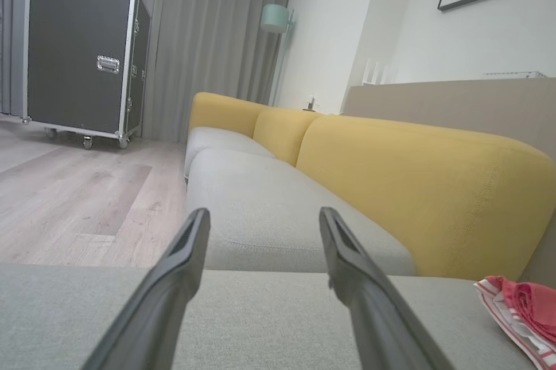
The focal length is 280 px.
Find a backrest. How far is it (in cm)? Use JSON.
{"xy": [454, 187], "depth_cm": 70.4}
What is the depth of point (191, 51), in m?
3.25
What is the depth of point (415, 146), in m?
0.86
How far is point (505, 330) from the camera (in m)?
0.36
